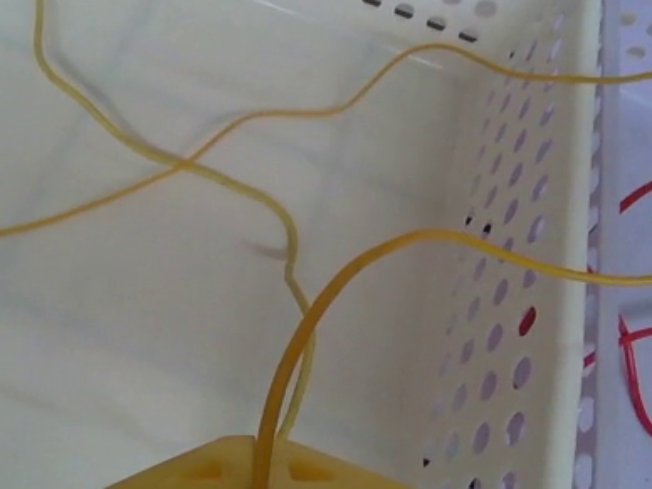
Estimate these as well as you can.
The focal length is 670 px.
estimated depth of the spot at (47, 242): 22 centimeters.
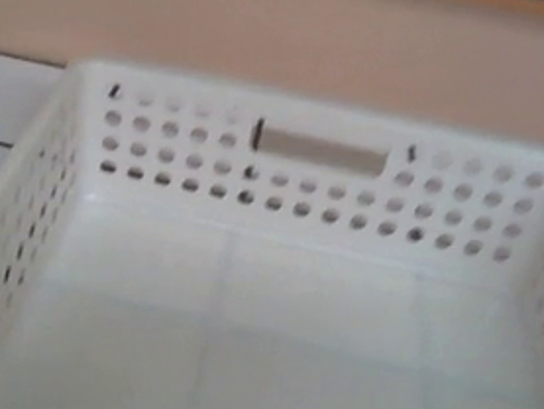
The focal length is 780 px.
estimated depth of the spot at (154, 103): 38 centimeters.
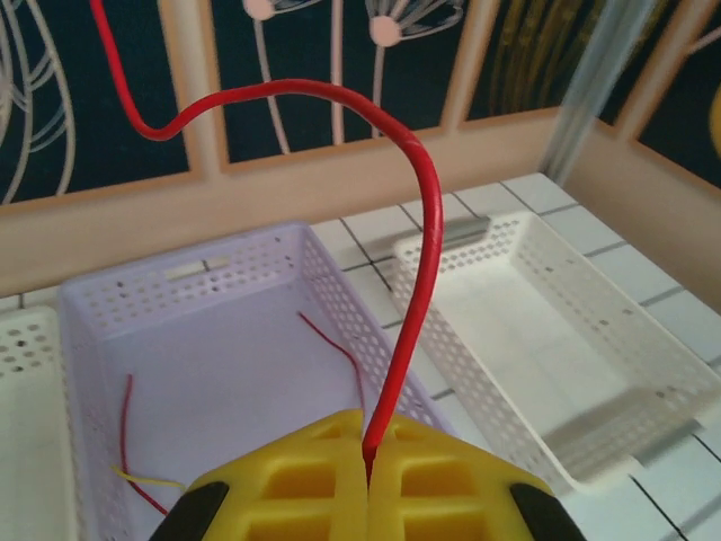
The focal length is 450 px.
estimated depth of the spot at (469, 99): 63 centimeters.
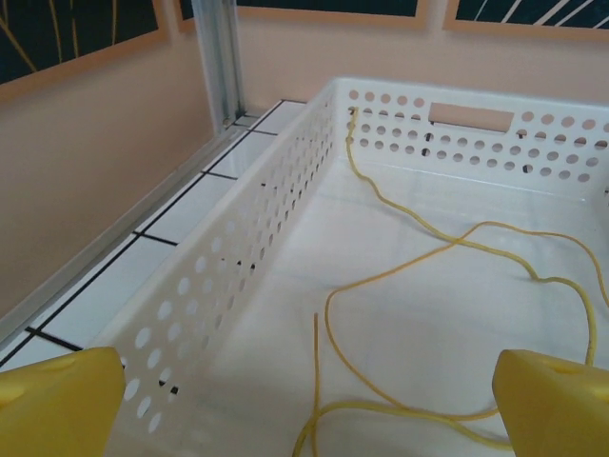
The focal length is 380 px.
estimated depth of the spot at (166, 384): 18 centimeters.
